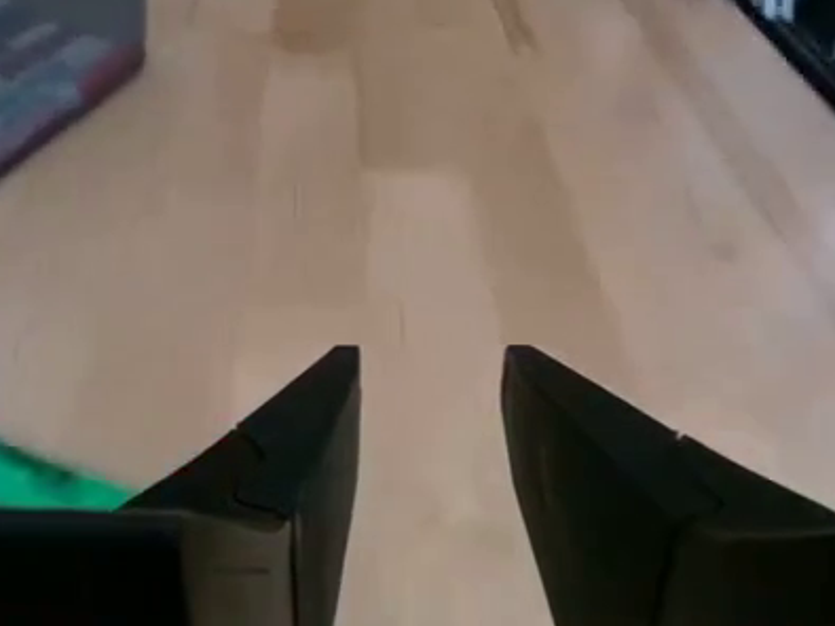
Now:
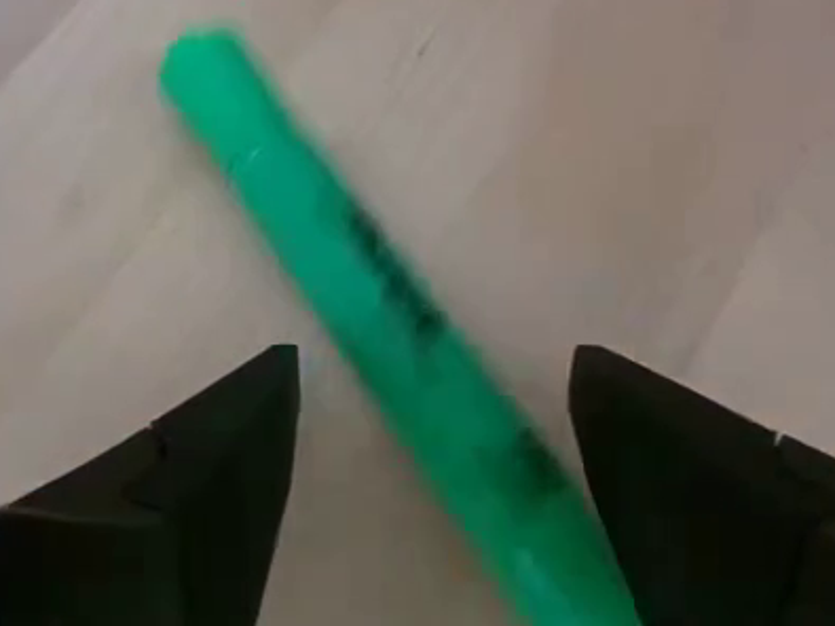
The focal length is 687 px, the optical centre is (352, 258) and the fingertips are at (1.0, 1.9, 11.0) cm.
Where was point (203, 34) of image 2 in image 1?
out of view
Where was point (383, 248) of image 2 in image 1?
[22, 455]
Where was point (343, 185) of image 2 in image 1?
out of view
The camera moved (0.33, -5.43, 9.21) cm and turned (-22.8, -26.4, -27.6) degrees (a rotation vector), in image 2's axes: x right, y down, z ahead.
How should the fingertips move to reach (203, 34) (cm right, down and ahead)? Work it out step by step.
Same point in image 1: out of view, so can't triangulate
Depth by eye ≈ 12.5 cm
Right of the camera = (x − centre x) × depth / focal length = (203 − 352) × 12.5 / 687 = -2.7 cm
Down from the camera = (y − centre y) × depth / focal length = (34 − 258) × 12.5 / 687 = -4.1 cm
Offset = (right, down, depth) − fingertips = (-2.7, -4.1, 12.5) − (1.0, 1.9, 11.0) = (-3.7, -6.0, 1.5) cm
Between the fingers? no
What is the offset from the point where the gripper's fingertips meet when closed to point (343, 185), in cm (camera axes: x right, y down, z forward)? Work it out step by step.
Same point in image 1: out of view, so can't triangulate
Depth by eye ≈ 11.9 cm
Right of the camera = (x − centre x) × depth / focal length = (343 − 352) × 11.9 / 687 = -0.2 cm
Down from the camera = (y − centre y) × depth / focal length = (185 − 258) × 11.9 / 687 = -1.3 cm
Offset = (right, down, depth) − fingertips = (-0.2, -1.3, 11.9) − (1.0, 1.9, 11.0) = (-1.2, -3.2, 0.9) cm
Between the fingers? no
